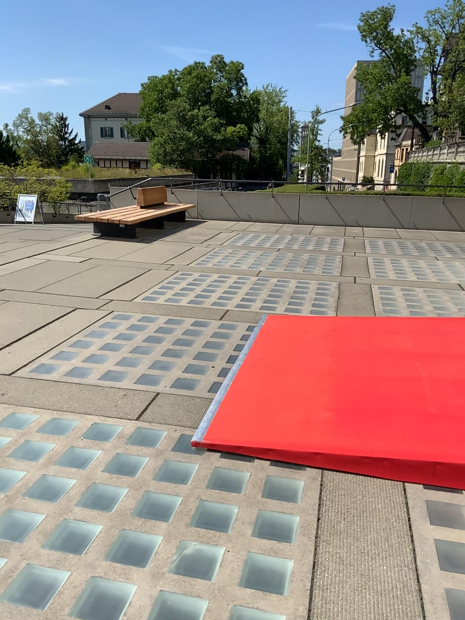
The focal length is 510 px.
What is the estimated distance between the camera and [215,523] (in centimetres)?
226

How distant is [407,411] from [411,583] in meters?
1.22

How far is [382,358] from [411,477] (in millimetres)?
1418

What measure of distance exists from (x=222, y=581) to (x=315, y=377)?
6.03 ft

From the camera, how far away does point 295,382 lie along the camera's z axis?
3523 millimetres

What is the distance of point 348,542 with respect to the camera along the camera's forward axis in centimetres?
212

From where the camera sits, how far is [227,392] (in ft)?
11.2

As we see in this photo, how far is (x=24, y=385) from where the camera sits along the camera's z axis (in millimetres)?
3559

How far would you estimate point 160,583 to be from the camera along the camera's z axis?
1.92 metres

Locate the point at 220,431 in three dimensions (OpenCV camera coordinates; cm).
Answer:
(-6, 73, 294)

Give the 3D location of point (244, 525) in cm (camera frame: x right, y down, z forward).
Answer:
(6, 96, 223)

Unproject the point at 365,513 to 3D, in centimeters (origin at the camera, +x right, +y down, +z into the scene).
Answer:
(60, 94, 231)

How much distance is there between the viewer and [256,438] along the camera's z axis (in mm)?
2812

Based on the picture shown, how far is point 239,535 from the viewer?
85.3 inches

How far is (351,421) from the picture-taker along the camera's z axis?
2936 mm
